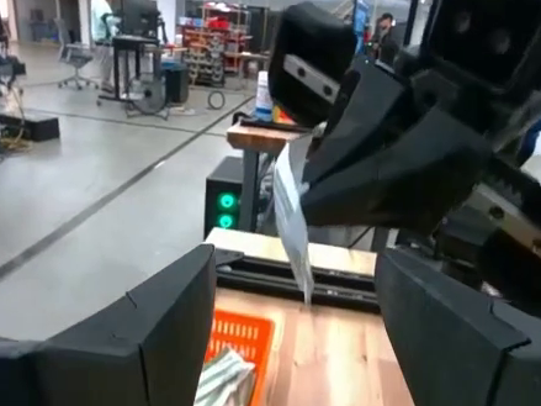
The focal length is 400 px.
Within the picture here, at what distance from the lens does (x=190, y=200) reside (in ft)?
9.513

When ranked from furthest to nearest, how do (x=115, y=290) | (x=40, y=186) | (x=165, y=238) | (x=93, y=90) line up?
(x=93, y=90) → (x=40, y=186) → (x=165, y=238) → (x=115, y=290)

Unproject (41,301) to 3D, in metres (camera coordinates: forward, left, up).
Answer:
(1.748, 1.014, -0.436)

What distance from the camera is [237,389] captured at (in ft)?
1.277

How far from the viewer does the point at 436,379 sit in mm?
77

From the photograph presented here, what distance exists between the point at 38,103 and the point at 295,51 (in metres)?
5.504

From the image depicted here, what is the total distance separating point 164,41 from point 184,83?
56.0 centimetres

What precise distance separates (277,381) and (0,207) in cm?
269.8

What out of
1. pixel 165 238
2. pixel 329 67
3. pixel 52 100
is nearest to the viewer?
pixel 329 67

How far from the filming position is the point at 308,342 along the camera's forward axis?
0.505 meters

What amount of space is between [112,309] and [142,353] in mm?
17

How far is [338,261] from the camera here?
67.0 centimetres

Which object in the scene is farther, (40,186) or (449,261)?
(40,186)

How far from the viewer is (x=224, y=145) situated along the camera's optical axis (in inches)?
170.15

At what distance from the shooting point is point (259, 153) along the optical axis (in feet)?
5.258

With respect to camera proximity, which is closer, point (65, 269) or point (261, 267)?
point (261, 267)

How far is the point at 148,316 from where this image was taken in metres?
0.067

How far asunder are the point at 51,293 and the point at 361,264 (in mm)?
1653

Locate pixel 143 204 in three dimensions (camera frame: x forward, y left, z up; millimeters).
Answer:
(2755, 879, -8)

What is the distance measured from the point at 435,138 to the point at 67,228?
2.535m

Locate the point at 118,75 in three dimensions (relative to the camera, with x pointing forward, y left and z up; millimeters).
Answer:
(4951, 1896, 1587)

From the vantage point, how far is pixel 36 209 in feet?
8.322

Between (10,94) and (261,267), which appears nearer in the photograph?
(261,267)
